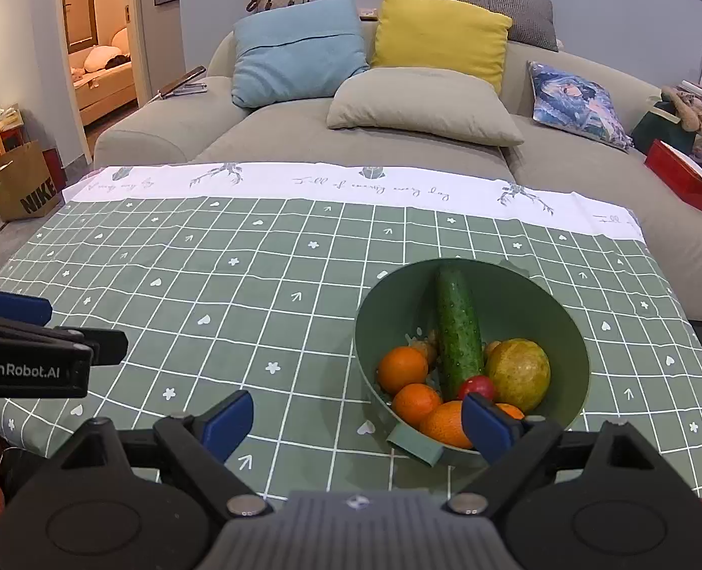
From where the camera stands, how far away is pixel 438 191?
2.055 ft

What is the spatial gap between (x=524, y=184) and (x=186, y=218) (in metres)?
0.656

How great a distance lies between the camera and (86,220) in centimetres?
57.9

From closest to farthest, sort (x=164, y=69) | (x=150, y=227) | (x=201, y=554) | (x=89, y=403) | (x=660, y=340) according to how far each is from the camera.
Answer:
1. (x=201, y=554)
2. (x=89, y=403)
3. (x=660, y=340)
4. (x=150, y=227)
5. (x=164, y=69)

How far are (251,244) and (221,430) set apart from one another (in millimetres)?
423

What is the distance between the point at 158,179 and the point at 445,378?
0.686 m

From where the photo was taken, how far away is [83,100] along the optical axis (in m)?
2.394

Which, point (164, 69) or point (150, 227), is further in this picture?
point (164, 69)

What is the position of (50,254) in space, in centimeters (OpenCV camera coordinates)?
(-52.7, -6.3, 50.3)

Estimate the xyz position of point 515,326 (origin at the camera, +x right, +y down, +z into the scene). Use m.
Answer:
(0.157, 0.038, 0.335)

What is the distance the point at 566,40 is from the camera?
3.539 feet

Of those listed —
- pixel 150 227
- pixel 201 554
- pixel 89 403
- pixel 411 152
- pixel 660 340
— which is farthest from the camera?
pixel 411 152

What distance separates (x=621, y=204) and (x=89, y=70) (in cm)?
530.2

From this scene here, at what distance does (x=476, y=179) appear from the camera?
0.675m

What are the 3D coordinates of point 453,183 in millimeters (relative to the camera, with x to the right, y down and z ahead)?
(185, -188, 656)

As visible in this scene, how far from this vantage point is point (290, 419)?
1.016 feet

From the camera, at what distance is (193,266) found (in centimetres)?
46.8

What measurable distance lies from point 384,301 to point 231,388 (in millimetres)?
164

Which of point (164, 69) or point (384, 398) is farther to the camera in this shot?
point (164, 69)

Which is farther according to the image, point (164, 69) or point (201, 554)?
point (164, 69)

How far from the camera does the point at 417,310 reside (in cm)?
36.1

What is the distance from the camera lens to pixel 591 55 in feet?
3.543

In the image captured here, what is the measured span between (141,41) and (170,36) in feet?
0.971
